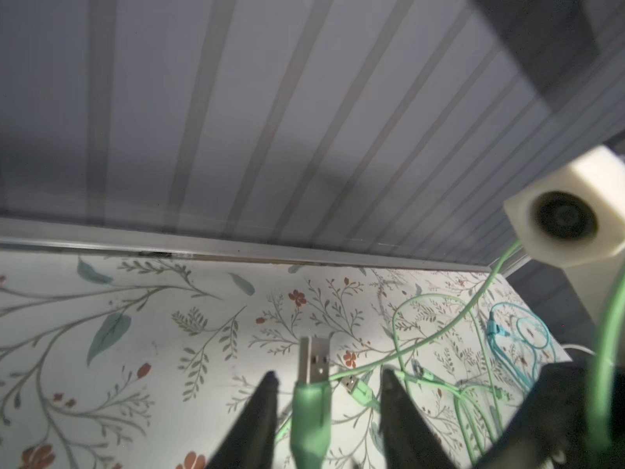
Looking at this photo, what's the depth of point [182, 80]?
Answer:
185 mm.
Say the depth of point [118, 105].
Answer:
185 mm.
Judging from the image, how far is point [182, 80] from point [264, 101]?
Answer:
57 mm.
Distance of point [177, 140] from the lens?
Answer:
213 mm.
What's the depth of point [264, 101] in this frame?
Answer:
211 mm.
